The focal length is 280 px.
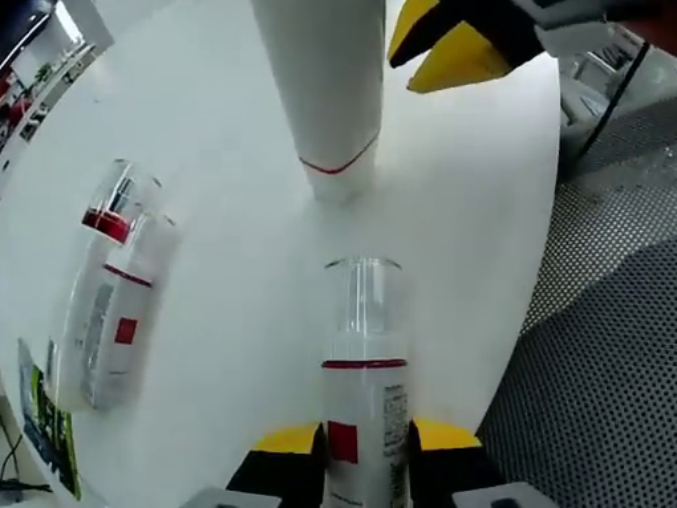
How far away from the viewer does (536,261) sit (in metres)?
0.129

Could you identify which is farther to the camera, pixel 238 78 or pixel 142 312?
pixel 238 78

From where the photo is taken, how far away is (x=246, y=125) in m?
0.179

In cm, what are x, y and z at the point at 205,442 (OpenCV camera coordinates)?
(-7.4, 9.5, 11.1)

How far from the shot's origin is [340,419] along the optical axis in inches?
3.52

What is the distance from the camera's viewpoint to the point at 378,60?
7.7cm

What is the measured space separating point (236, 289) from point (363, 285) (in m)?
0.069

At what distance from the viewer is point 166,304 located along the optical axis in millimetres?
138

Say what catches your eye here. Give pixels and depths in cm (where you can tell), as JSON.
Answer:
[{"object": "clear cap", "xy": [363, 300]}, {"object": "perforated grey metal floor", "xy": [665, 332]}, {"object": "tall white tube", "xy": [317, 65], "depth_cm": 6.7}, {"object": "round white table", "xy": [482, 214], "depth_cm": 14.1}, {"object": "white bottle", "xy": [365, 459], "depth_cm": 8.1}]

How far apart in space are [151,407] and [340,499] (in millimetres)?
118

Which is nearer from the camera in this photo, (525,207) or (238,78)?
(525,207)

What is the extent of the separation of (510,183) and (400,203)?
0.245 feet

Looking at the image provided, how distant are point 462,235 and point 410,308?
0.049m

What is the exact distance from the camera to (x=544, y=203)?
0.463 feet

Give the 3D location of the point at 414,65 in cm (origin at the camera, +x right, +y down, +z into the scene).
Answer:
(5.9, -16.4, 19.4)

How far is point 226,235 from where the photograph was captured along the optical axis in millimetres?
148

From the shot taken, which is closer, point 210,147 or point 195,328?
point 195,328

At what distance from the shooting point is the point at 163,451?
0.109 metres
